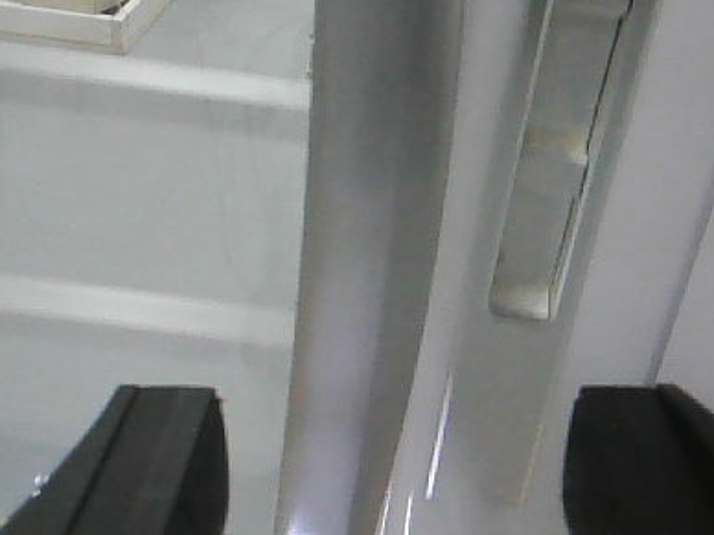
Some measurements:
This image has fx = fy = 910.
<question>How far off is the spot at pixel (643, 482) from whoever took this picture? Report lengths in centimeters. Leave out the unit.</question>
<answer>9.4</answer>
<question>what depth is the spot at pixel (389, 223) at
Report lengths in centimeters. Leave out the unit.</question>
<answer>21.3</answer>
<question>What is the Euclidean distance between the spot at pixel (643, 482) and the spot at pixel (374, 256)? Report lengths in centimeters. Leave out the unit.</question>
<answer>12.8</answer>
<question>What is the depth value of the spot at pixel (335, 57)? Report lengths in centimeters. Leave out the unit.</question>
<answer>19.7</answer>
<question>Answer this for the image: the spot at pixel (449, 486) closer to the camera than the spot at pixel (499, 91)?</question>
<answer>No</answer>
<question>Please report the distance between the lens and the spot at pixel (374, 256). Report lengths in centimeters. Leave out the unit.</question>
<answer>21.7</answer>
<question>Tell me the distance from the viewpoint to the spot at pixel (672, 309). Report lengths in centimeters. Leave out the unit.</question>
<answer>21.6</answer>
